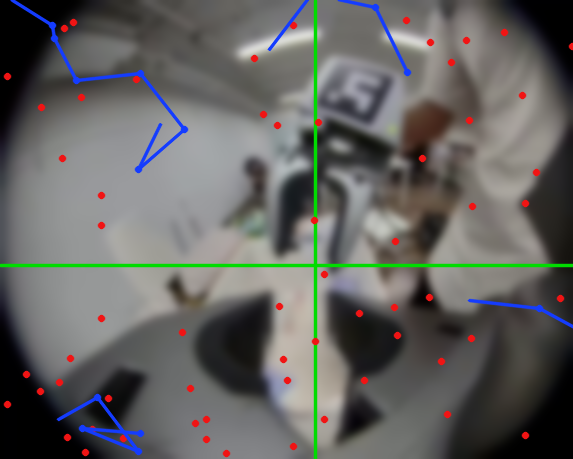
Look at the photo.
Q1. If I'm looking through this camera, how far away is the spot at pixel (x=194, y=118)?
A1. About 1.67m

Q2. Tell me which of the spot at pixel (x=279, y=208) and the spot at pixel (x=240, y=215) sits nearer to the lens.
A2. The spot at pixel (x=279, y=208)

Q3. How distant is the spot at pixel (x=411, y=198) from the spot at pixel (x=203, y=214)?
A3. About 3.75m

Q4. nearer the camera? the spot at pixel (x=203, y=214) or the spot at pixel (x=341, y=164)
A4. The spot at pixel (x=341, y=164)

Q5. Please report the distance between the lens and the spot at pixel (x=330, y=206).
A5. About 2.44m

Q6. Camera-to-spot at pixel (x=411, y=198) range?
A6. About 2.05m

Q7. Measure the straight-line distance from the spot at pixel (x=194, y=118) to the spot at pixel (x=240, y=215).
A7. About 2.13m

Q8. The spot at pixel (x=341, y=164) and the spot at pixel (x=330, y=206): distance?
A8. About 2.42m

